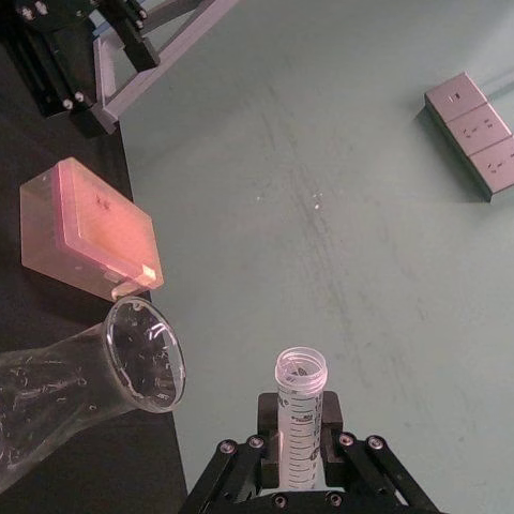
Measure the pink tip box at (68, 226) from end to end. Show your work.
True span ≈ 13.6 cm
Opposite edges: (20, 190), (149, 288)
Span in the image = √((149 − 20)² + (288 − 190)²) = 162 px
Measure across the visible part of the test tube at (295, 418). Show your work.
True span ≈ 1.5 cm
Opposite edges: (277, 418), (320, 418)
Span in the image = 320 − 277 = 43 px
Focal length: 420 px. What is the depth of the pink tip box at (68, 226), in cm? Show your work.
Depth = focal length × true span / span in the image = 420 × 13.6 / 162 = 35.3 cm
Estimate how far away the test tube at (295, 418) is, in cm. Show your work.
Depth = focal length × true span / span in the image = 420 × 1.5 / 43 = 14.7 cm
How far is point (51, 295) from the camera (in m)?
0.340
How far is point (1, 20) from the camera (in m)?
0.200
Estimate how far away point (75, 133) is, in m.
0.481
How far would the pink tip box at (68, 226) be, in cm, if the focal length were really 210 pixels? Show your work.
Depth = focal length × true span / span in the image = 210 × 13.6 / 162 = 17.6 cm
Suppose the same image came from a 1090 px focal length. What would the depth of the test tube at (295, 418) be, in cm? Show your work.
Depth = focal length × true span / span in the image = 1090 × 1.5 / 43 = 38.0 cm
